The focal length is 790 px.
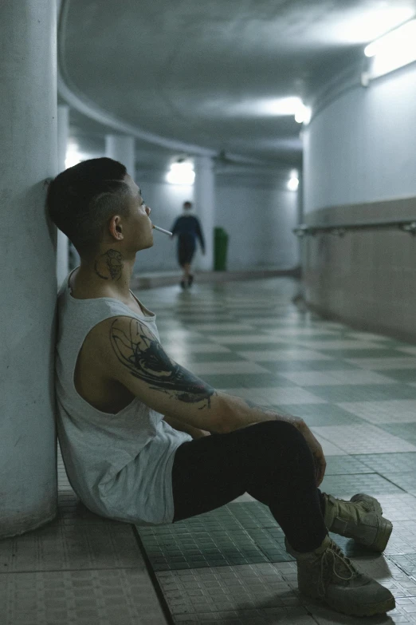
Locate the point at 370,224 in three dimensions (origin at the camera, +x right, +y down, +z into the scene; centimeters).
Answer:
(217, -117, 1056)

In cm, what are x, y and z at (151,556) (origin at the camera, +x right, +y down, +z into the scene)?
(-20, 86, 278)

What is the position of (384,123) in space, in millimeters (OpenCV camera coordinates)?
(2301, -2462, 10273)

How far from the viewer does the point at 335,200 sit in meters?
12.5

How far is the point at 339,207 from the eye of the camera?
480 inches

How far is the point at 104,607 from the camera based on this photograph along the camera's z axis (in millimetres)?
2365

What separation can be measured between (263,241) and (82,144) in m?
10.4

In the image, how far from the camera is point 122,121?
65.6ft

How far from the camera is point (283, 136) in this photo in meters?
21.5

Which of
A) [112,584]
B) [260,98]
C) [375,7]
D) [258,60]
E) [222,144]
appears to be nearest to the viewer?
[112,584]

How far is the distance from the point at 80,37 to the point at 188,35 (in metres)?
1.70

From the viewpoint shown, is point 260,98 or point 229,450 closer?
point 229,450

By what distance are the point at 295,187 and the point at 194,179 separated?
684cm

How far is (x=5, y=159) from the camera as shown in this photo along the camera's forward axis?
2801 millimetres

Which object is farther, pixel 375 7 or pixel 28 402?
pixel 375 7

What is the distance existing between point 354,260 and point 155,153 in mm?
15482

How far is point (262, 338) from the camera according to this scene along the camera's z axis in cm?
938

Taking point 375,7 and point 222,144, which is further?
point 222,144

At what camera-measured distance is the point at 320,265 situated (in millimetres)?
13383

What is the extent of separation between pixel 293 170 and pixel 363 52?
1956cm

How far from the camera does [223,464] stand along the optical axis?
2.60 metres

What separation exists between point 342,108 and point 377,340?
4442 millimetres

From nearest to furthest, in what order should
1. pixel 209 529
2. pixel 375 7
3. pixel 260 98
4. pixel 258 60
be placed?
1. pixel 209 529
2. pixel 375 7
3. pixel 258 60
4. pixel 260 98
